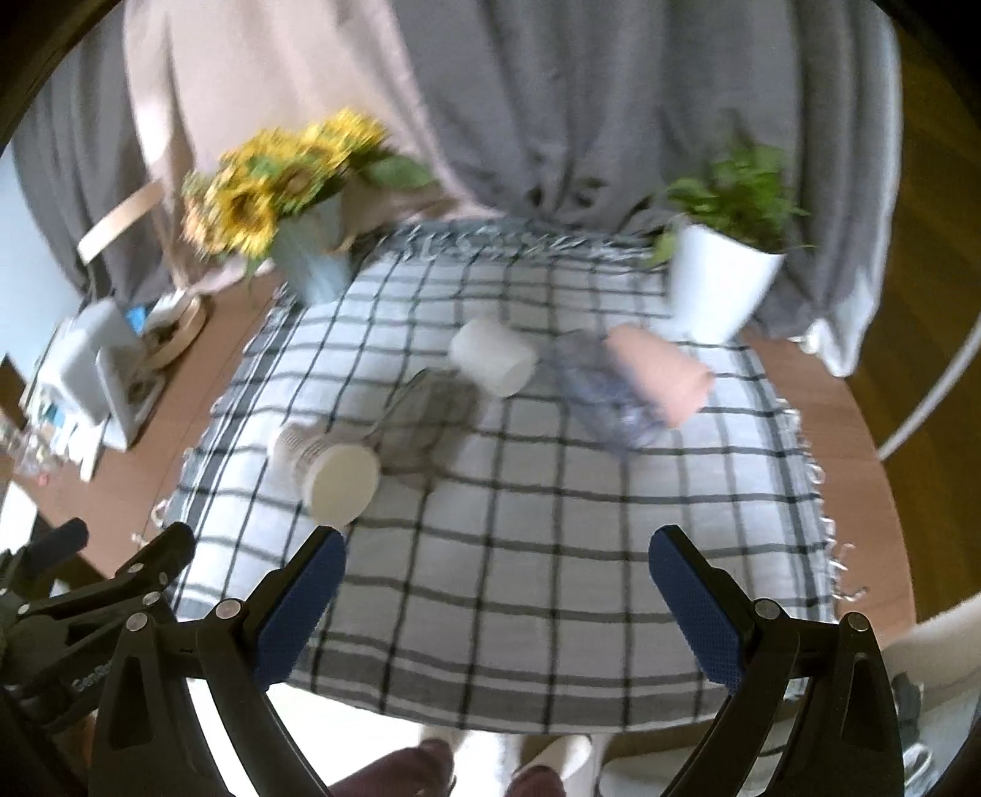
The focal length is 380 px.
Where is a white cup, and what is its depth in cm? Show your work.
Position in the image: (488, 350)
Opposite edges: (462, 328), (525, 384)
Size in pixels = √((525 - 462)² + (384 - 328)²) = 84 px
True size ≈ 8.2 cm
Distance from the camera = focal length × true size / size in pixels = 380 × 8.2 / 84 = 37.1 cm
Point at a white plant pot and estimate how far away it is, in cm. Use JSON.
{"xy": [720, 278], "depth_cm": 35.2}
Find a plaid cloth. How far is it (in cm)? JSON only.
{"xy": [498, 599], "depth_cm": 26.6}
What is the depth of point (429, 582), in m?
0.275
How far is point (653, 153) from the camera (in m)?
0.389
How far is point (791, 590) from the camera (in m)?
0.242
